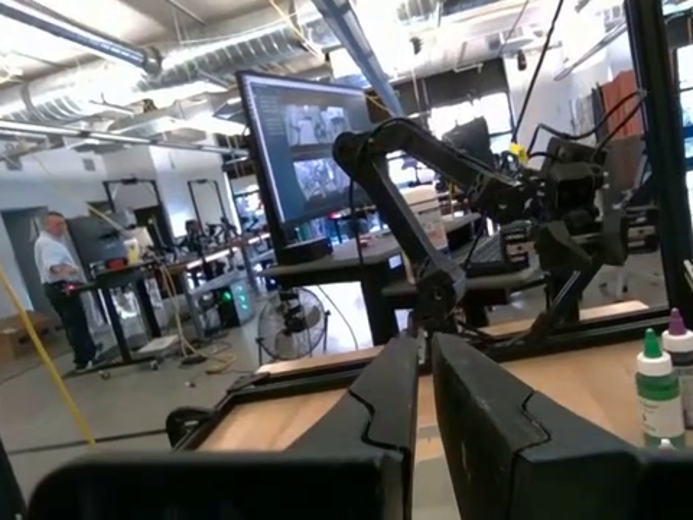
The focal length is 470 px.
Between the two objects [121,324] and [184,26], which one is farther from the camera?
[121,324]

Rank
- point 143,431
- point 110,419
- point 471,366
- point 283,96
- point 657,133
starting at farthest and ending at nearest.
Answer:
point 110,419, point 143,431, point 283,96, point 657,133, point 471,366

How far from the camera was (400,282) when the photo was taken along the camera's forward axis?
1.127 m

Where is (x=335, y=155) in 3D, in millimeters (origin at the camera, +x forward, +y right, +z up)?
(728, -15, 162)

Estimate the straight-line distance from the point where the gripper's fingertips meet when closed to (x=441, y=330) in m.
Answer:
0.636

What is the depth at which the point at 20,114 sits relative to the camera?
444.0 centimetres

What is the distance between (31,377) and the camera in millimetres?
4924

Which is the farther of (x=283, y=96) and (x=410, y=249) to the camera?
(x=283, y=96)

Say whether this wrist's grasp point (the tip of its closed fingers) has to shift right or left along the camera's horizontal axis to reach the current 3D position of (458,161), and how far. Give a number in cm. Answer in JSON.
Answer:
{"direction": "right", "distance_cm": 14.4}

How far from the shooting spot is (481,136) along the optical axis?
3.419 metres

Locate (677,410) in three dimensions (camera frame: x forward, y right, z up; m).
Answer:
(0.399, 0.299, -0.136)

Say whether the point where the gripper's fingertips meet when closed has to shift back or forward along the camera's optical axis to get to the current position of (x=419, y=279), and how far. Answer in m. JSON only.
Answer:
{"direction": "forward", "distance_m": 0.612}

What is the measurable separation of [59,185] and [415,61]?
13.081 feet

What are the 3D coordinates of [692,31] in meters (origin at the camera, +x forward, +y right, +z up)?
(4.025, 3.136, 2.078)

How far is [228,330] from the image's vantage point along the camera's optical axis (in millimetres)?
4827

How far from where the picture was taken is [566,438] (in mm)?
58

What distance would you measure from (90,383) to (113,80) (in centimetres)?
268.4

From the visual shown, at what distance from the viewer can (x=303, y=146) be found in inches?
54.27

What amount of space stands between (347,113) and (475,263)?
863 millimetres

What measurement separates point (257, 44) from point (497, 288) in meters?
3.764

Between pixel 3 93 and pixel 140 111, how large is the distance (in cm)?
113.8

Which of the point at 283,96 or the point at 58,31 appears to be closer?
the point at 283,96

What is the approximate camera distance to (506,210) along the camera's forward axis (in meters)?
0.625

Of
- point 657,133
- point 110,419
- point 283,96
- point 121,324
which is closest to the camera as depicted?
point 657,133

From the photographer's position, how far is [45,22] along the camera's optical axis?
3.187 m

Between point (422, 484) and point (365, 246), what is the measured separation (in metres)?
0.942

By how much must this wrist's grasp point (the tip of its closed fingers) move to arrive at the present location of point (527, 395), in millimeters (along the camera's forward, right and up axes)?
(-37, 11, -1)
